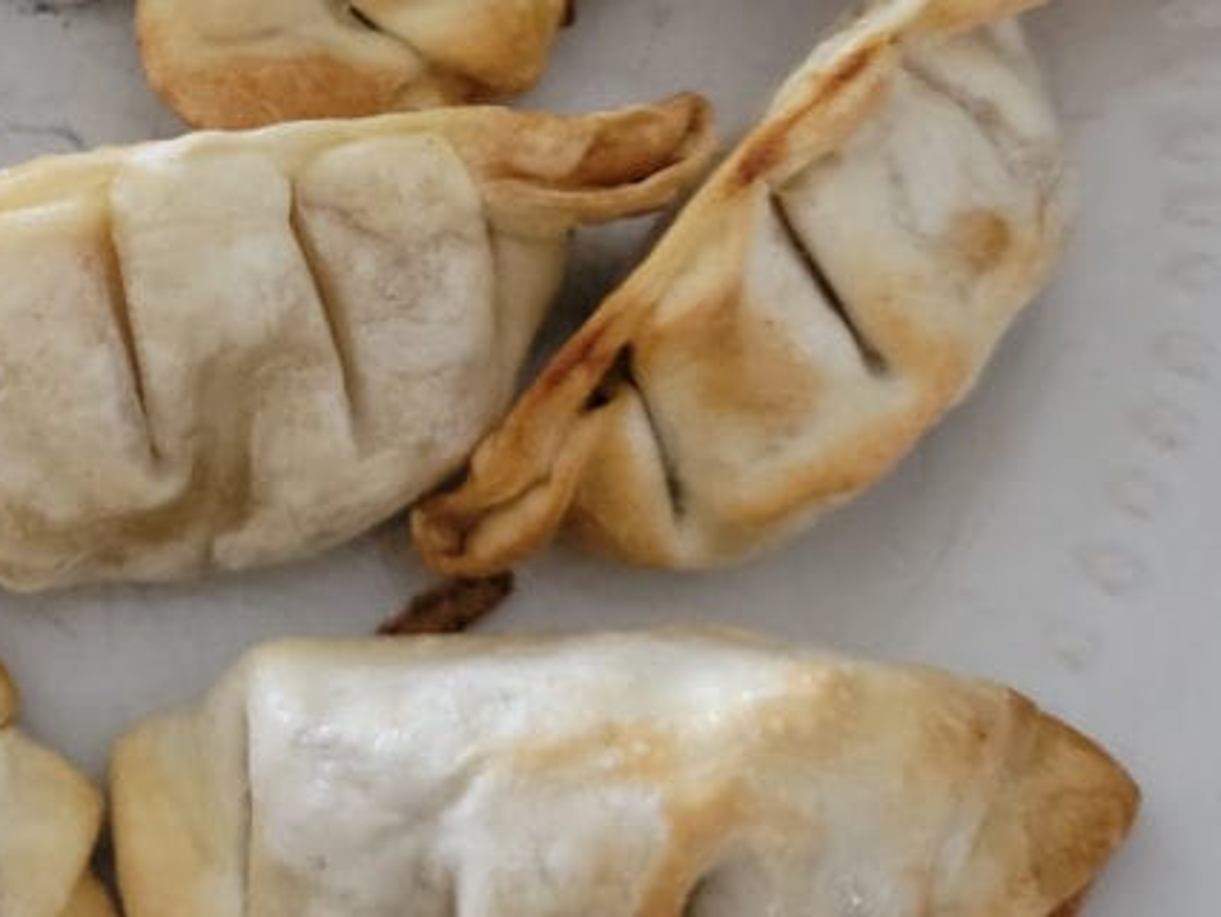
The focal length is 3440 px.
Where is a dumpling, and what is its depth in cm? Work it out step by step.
Pixel: (591, 889)
Edge pixels: (127, 915), (1107, 855)
Apparent size = sqrt((1107 - 127)^2 + (915 - 855)^2) = 982 px
True size ≈ 7.1 cm
Depth = focal length * true size / apparent size = 3440 * 7.1 / 982 = 24.9 cm
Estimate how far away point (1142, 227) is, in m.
0.27
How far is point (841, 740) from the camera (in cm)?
24.5
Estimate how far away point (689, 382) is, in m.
0.26
